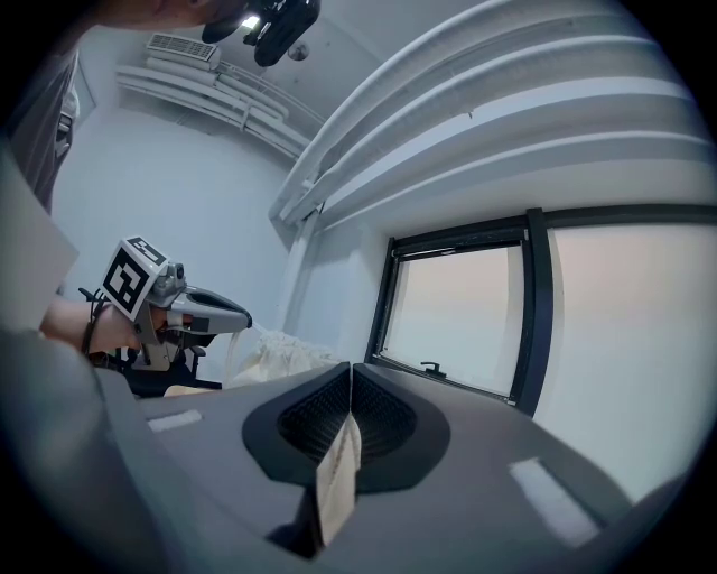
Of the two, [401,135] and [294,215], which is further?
[294,215]

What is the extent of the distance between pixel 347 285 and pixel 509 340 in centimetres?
87.9

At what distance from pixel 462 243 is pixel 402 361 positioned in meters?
0.73

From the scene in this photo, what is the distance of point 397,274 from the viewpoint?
112.4 centimetres

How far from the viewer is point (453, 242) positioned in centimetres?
82.1

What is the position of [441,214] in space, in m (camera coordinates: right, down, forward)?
(0.439, -0.371, 0.777)

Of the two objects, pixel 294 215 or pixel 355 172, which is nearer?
pixel 355 172

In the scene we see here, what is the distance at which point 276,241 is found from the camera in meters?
1.59

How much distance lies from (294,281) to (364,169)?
99.5cm

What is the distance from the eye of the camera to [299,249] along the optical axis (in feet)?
4.58

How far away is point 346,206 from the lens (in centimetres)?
124.2

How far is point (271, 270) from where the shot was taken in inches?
61.35

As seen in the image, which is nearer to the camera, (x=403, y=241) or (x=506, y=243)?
(x=506, y=243)

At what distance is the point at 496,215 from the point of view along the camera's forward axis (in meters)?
0.64

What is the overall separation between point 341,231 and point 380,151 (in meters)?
0.70

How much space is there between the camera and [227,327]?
7.23 inches

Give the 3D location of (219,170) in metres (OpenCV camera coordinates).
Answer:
(-1.321, -1.120, 1.177)

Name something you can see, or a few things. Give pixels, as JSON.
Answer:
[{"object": "cord", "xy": [335, 479]}, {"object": "bag", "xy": [278, 357]}]
